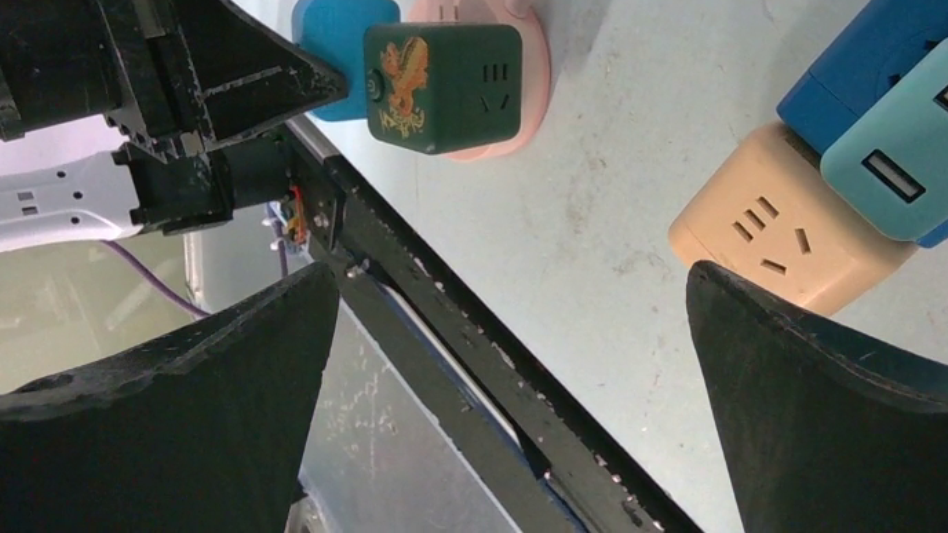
Once the image is turned upside down by a half-turn rotation, is the plug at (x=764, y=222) on the left or right of the round pink plastic power socket at (x=452, y=2)? left
To put the plug on the opposite side of the round pink plastic power socket at (x=452, y=2) in the camera's view, should it be moved left or right? left
Adding atmospheric haze in post, where far objects fade toward gray, which of the plug or the round pink plastic power socket at (x=452, y=2) would keep more of its original color? the plug
